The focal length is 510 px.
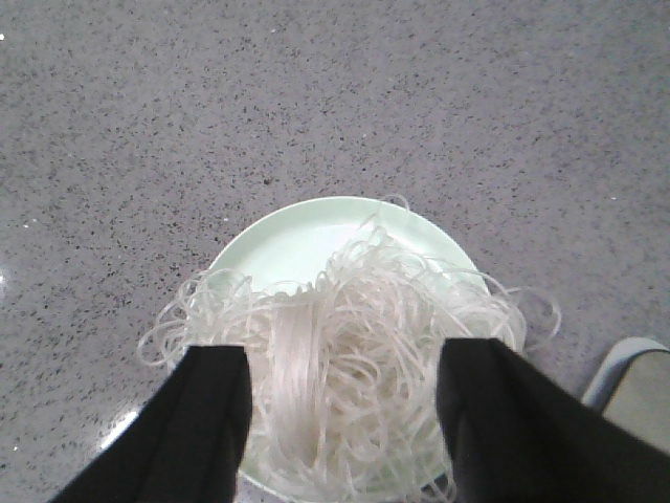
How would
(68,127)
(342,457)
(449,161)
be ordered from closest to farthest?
(342,457) → (449,161) → (68,127)

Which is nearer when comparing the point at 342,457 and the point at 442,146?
the point at 342,457

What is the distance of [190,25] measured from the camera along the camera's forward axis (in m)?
0.441

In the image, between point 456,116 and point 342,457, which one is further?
point 456,116

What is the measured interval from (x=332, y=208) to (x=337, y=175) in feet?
0.137

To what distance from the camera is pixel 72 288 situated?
13.39 inches

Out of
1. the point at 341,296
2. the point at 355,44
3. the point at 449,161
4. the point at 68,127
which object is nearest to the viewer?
the point at 341,296

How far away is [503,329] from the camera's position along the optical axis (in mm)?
263

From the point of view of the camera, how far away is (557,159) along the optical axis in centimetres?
37.2

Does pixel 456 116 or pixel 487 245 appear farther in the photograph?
pixel 456 116

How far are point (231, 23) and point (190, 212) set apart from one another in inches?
7.17

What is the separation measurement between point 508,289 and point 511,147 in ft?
0.366

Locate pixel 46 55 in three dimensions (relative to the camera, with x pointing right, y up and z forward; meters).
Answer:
(-0.237, 0.153, 0.432)

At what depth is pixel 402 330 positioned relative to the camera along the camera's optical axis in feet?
0.841

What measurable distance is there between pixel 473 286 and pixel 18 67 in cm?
40.0

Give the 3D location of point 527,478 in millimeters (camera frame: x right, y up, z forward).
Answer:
(27, -33, 72)

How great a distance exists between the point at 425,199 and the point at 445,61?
5.11 inches

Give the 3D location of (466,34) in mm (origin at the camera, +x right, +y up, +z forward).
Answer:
(111, 169, 428)

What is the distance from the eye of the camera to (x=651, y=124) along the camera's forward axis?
38.4 centimetres

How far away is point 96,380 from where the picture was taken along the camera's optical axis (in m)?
0.313

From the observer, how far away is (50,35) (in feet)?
1.451

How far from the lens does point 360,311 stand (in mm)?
256

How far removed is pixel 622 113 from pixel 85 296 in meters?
0.402
